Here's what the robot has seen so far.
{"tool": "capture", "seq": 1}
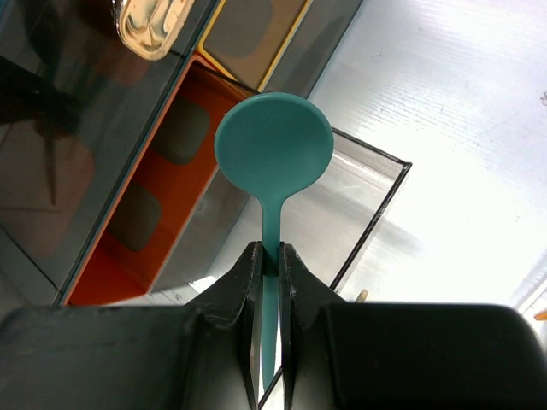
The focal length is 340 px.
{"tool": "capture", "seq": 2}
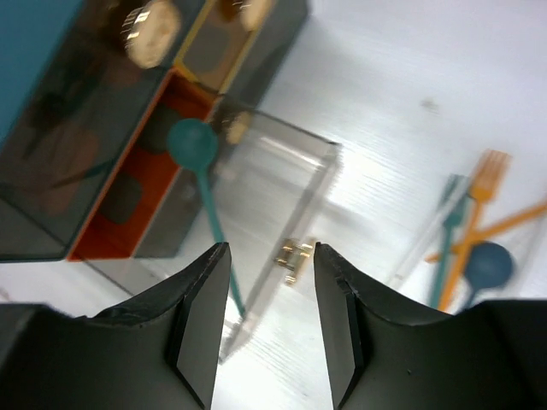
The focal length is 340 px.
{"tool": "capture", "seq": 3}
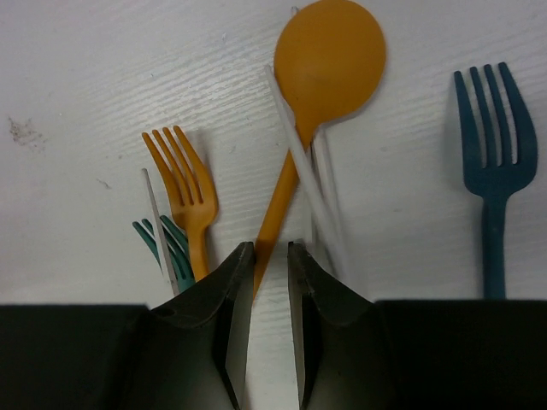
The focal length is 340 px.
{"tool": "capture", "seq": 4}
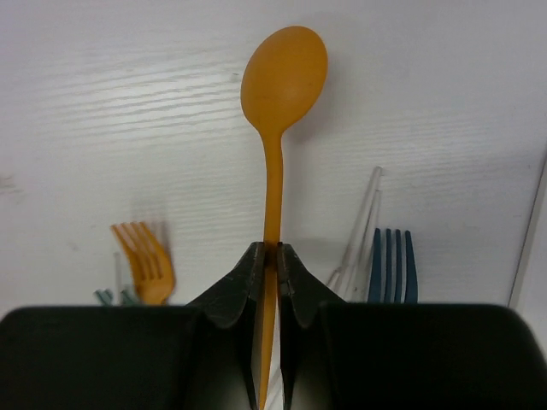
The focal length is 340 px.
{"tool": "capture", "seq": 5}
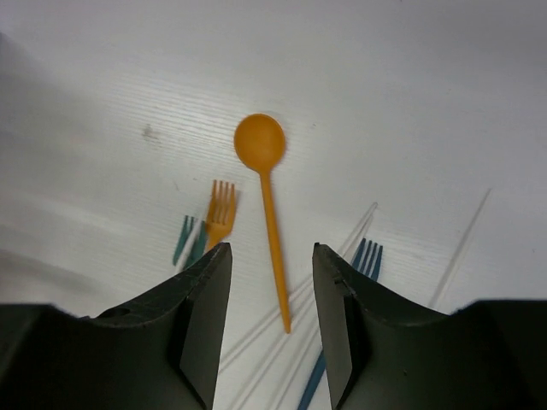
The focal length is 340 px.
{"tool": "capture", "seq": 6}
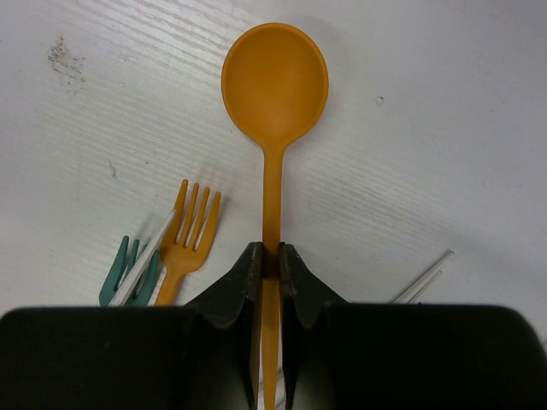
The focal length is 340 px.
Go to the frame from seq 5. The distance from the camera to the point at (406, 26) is 28.1 cm.
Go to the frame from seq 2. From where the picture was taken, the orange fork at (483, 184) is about 31.4 cm away.
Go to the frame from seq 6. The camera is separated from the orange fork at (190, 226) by 15.9 cm.
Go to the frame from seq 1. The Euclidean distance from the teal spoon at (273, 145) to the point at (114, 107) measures 8.7 cm.
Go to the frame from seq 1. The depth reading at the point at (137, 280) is 25.0 cm.
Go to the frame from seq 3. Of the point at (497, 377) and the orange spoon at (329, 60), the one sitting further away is the orange spoon at (329, 60).
